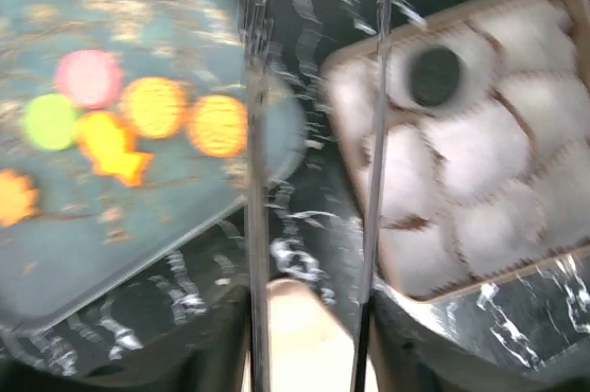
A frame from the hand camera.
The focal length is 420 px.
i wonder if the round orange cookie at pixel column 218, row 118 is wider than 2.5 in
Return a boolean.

False

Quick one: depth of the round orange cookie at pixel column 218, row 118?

Maybe 12.7 in.

